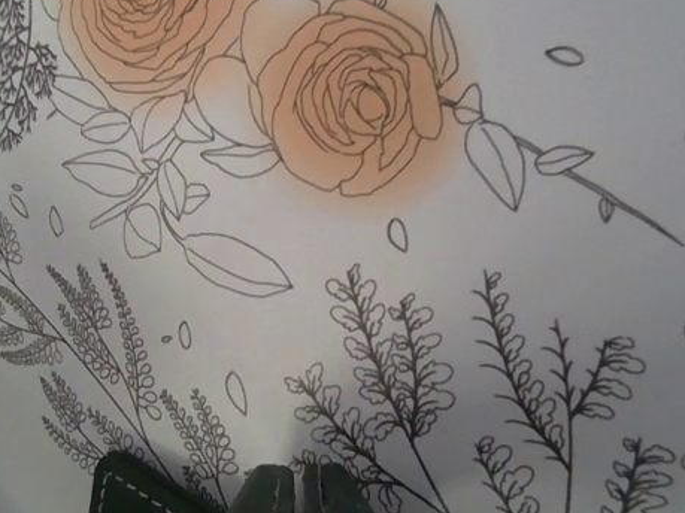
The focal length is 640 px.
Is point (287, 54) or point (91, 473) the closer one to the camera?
point (287, 54)

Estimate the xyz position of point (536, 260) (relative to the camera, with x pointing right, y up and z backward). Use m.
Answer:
(0.024, -0.001, -0.082)

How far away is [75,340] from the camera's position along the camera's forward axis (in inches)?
4.53

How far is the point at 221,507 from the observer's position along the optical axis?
0.105 m

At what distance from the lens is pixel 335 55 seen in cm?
9.1

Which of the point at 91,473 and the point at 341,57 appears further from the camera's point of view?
the point at 91,473

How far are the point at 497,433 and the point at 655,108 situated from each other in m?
0.044

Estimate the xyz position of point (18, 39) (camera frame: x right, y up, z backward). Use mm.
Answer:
(-60, 40, -115)

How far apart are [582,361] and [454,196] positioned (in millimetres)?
26

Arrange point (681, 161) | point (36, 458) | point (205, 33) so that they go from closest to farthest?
point (681, 161), point (205, 33), point (36, 458)

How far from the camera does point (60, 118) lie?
0.368ft

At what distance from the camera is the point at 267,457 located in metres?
0.100

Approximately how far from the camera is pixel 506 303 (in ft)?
0.275

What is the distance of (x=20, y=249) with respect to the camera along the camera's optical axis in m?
0.119

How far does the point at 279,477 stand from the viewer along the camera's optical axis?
8.5 centimetres

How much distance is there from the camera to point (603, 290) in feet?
0.260

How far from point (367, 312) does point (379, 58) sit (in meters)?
0.035

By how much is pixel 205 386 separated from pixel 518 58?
0.222 feet

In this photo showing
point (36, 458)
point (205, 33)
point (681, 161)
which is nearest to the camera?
point (681, 161)

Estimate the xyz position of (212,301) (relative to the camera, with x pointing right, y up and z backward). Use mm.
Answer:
(-21, -7, -102)

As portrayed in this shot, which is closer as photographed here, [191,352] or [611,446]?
[611,446]

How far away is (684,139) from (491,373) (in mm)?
36

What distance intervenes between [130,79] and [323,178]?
0.039 metres
